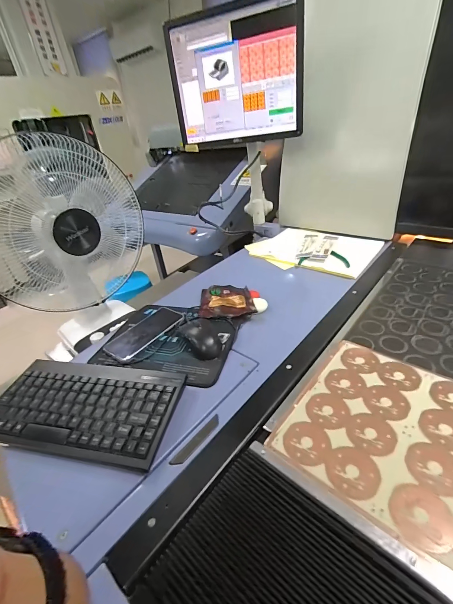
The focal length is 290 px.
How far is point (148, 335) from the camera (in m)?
0.58
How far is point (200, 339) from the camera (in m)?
0.52
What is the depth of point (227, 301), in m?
0.65
